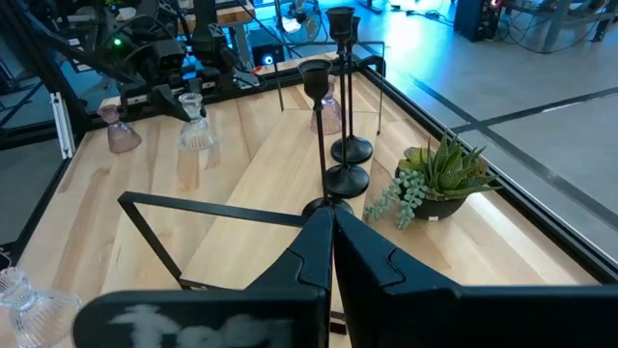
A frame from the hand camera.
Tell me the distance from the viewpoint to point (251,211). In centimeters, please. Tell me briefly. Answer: In camera coordinates, point (251,211) has a depth of 24.8 centimeters.
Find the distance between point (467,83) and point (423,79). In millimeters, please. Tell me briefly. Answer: The direct distance between point (467,83) and point (423,79) works out to 347 millimeters.
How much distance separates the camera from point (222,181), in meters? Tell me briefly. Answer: The depth of point (222,181) is 0.567 meters.
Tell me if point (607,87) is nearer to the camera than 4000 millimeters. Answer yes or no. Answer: Yes
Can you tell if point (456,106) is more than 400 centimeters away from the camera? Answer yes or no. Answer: No
